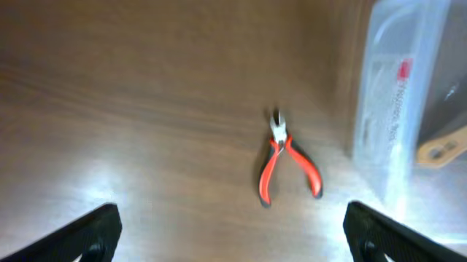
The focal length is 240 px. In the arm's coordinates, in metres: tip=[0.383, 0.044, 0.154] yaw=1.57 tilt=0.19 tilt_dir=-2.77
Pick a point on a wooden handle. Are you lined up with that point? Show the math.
Wooden handle: pixel (441, 149)
Where the gripper would land: (244, 122)
Gap right in the image ≈ 0.188 m
Gap up in the image ≈ -0.016 m
Image right, in the arm's axes = (cos(yaw), sin(yaw)) = (cos(1.57), sin(1.57)) = (0.001, 1.000)
Image up, in the arm's axes = (-sin(yaw), cos(yaw)) = (-1.000, 0.001)
Move = gap right · image right + gap up · image up = 0.188 · (0.001, 1.000) + (-0.016) · (-1.000, 0.001) = (0.016, 0.188) m
Goal = tip + move = (0.383, 0.044) + (0.016, 0.188) = (0.399, 0.232) m
Distance to move = √(0.016² + 0.188²) = 0.189 m
Lined up (within 0.02 m)? 0.189 ≥ 0.02, so no
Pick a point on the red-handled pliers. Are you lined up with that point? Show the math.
Red-handled pliers: pixel (281, 140)
Where the gripper would land: (244, 122)
Gap right in the image ≈ 0.039 m
Gap up in the image ≈ -0.017 m
Image right, in the arm's axes = (cos(yaw), sin(yaw)) = (cos(1.57), sin(1.57)) = (0.001, 1.000)
Image up, in the arm's axes = (-sin(yaw), cos(yaw)) = (-1.000, 0.001)
Move = gap right · image right + gap up · image up = 0.039 · (0.001, 1.000) + (-0.017) · (-1.000, 0.001) = (0.017, 0.039) m
Goal = tip + move = (0.383, 0.044) + (0.017, 0.039) = (0.400, 0.083) m
Distance to move = √(0.017² + 0.039²) = 0.043 m
Lined up (within 0.02 m)? 0.043 ≥ 0.02, so no
